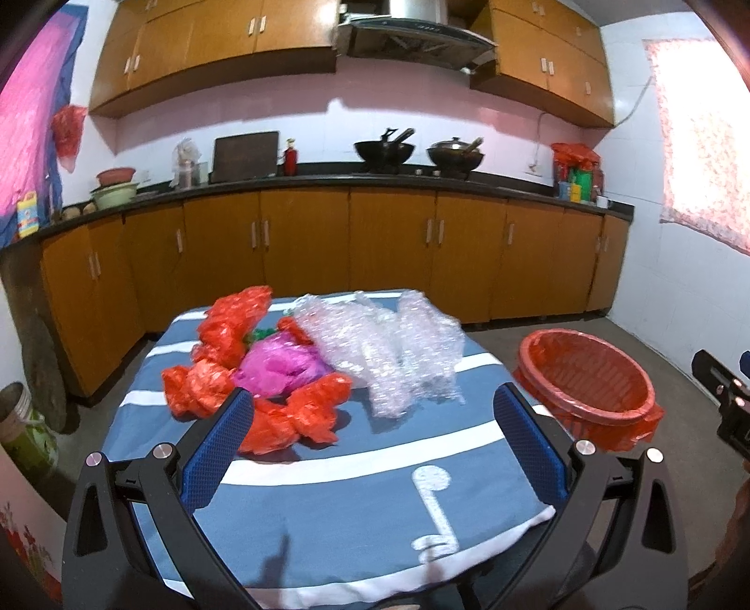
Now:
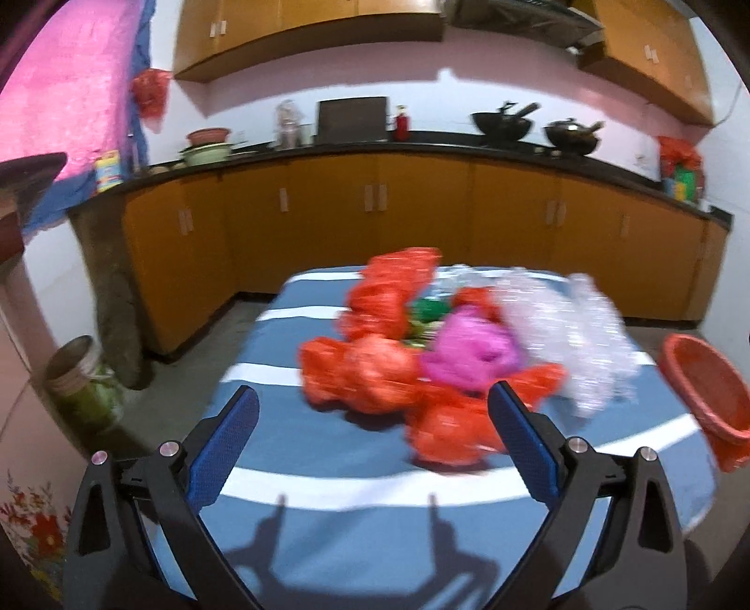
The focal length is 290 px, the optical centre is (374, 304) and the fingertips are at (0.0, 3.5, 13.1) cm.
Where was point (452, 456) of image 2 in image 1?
[258, 448]
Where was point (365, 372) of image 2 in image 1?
[194, 387]
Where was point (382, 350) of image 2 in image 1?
[203, 371]
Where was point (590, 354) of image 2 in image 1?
[387, 363]
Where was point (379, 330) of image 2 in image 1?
[217, 357]
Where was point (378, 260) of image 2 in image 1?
[220, 301]
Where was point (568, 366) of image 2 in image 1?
[365, 375]
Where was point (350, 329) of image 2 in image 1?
[197, 357]
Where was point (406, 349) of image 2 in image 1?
[220, 369]
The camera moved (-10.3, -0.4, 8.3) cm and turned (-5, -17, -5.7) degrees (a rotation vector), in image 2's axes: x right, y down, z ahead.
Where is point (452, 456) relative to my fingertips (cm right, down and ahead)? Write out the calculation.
In image 1: (258, 448)
Lens distortion: too large to triangulate
Depth ≈ 17.8 cm
Right of the camera ≈ 5.5 cm
Down from the camera ≈ 10.7 cm
From the fingertips = (right, down, depth) - fingertips = (5.5, 10.7, 17.8) - (0.0, 3.5, 13.1) = (5.5, 7.2, 4.7) cm
Between the fingers? no
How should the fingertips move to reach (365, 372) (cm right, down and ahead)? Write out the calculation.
In image 1: (194, 387)
Lens distortion: too large to triangulate
Depth ≈ 21.6 cm
Right of the camera = (x - centre x) * depth / focal length = (365 - 374) * 21.6 / 290 = -0.7 cm
Down from the camera = (y - centre y) * depth / focal length = (372 - 304) * 21.6 / 290 = 5.1 cm
From the fingertips = (right, down, depth) - fingertips = (-0.7, 5.1, 21.6) - (0.0, 3.5, 13.1) = (-0.7, 1.6, 8.5) cm
Between the fingers? no
